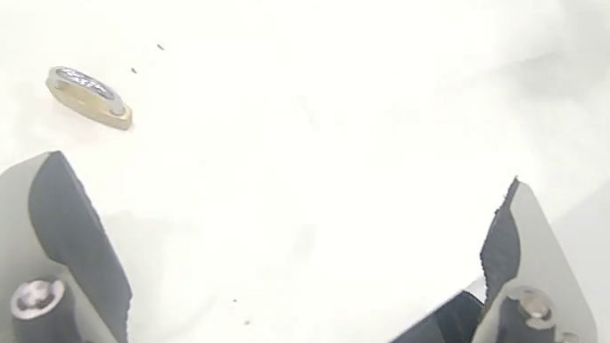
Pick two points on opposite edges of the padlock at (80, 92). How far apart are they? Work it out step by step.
Actual size ≈ 5.1 cm
Edge pixels: (47, 76), (132, 118)
Apparent size = √((132 − 47)² + (118 − 76)²) = 95 px
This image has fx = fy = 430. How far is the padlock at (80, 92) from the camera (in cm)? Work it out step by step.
Distance from the camera = focal length × actual size ÷ apparent size = 430 × 5.1 ÷ 95 = 23.1 cm
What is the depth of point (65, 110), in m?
0.255
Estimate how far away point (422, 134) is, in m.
0.348
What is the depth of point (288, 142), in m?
0.305
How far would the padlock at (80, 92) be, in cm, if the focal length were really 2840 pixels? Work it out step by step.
Distance from the camera = focal length × actual size ÷ apparent size = 2840 × 5.1 ÷ 95 = 152.5 cm
